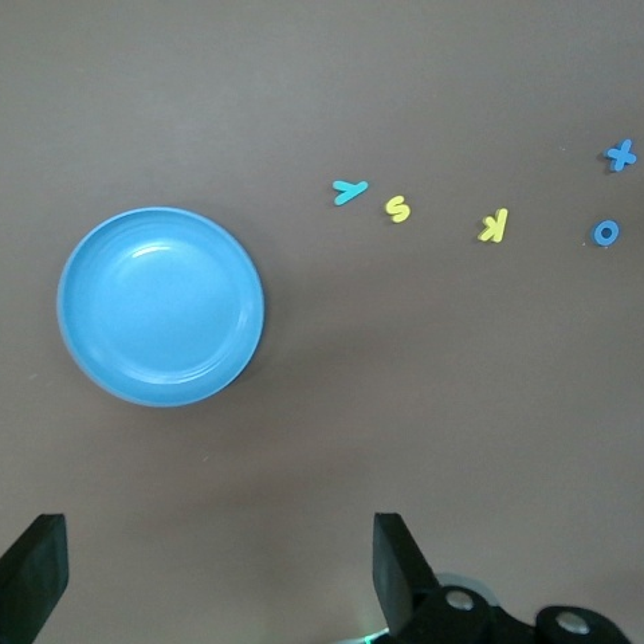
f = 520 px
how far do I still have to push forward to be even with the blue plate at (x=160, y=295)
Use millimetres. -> 363 millimetres
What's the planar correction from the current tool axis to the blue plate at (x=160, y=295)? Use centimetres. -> left: 8.5 centimetres, up: 6.3 centimetres
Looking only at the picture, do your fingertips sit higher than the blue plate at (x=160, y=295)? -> no
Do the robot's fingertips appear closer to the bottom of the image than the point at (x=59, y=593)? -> no
